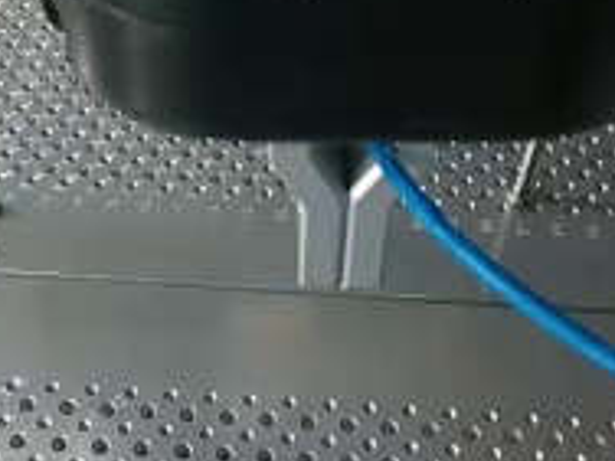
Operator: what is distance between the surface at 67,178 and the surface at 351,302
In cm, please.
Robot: 18.8 cm
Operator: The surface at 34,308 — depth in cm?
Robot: The surface at 34,308 sits about 52.6 cm away.
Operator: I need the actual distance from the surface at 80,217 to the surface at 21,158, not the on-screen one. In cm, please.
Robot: I get 6.2 cm.
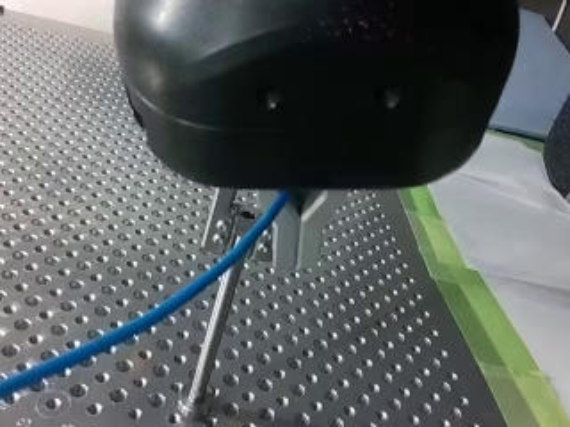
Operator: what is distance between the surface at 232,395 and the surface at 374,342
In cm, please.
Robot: 11.6 cm
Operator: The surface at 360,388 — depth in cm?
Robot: The surface at 360,388 sits about 32.8 cm away.
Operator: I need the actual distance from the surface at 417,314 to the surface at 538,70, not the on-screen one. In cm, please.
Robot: I get 87.1 cm.
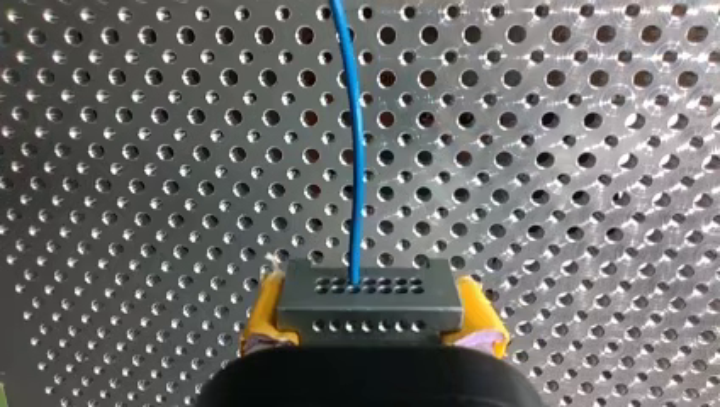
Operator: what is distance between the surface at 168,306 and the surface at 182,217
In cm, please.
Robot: 6.0 cm
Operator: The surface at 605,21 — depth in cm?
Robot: The surface at 605,21 sits about 23.4 cm away.
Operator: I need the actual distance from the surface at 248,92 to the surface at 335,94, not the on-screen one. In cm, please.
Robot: I get 4.5 cm.
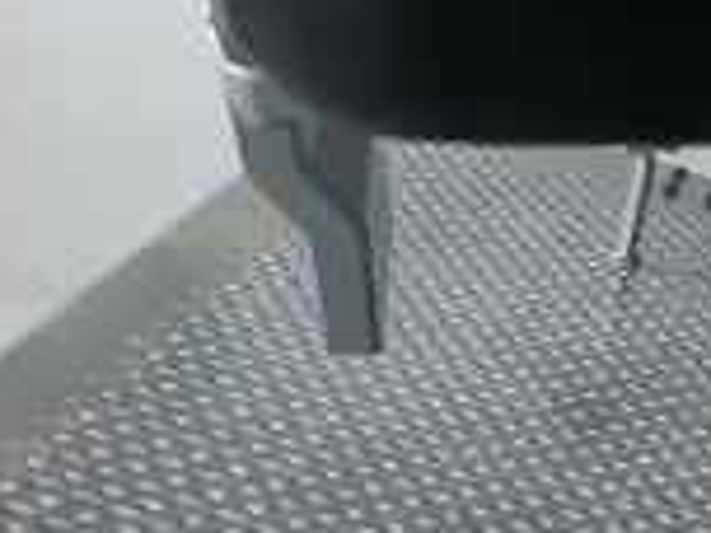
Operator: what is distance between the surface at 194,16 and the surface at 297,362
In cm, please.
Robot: 109.9 cm
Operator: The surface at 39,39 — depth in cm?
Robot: The surface at 39,39 sits about 190.3 cm away.
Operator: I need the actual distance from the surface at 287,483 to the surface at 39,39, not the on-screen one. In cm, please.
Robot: I get 134.9 cm.
